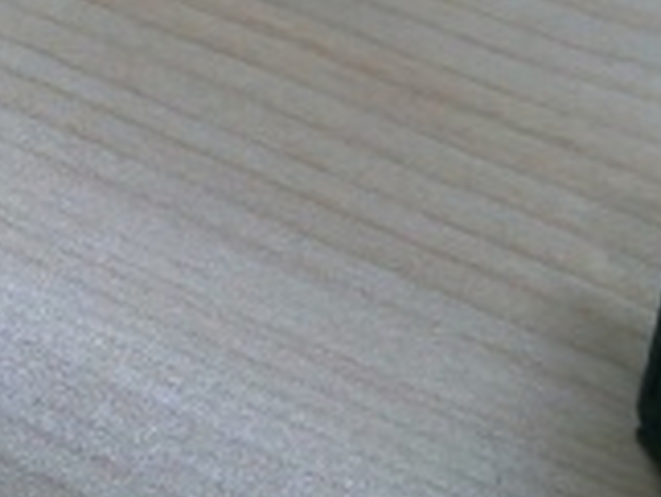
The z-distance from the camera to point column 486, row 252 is 11 centimeters.
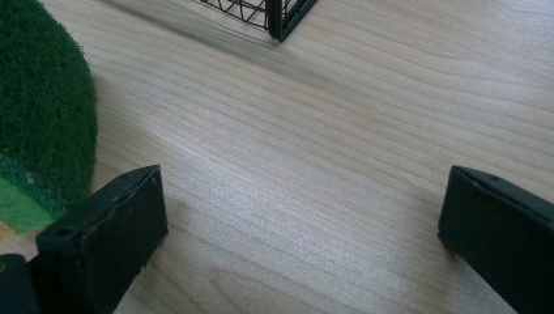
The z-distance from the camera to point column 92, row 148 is 11 centimeters.
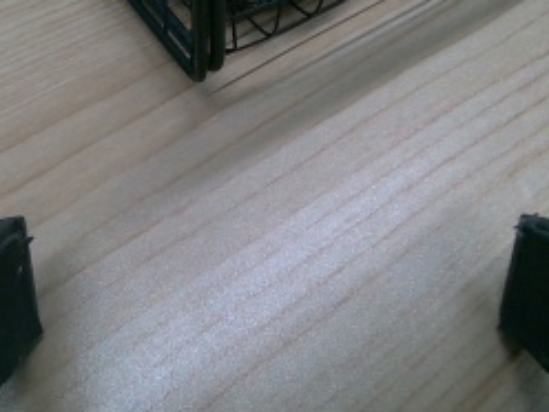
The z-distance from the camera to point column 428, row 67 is 13 centimeters.
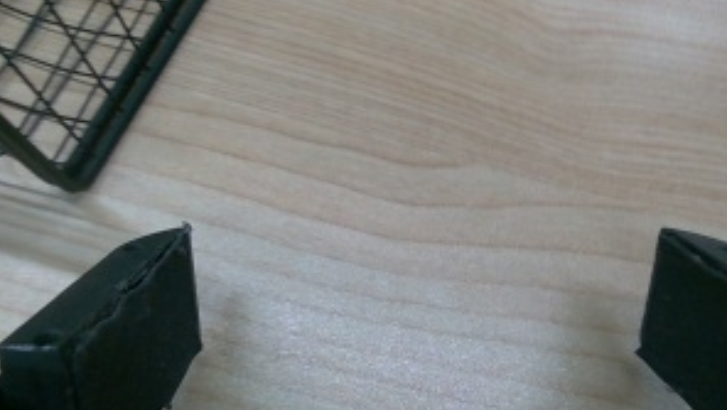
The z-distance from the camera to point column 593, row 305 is 11 centimeters.
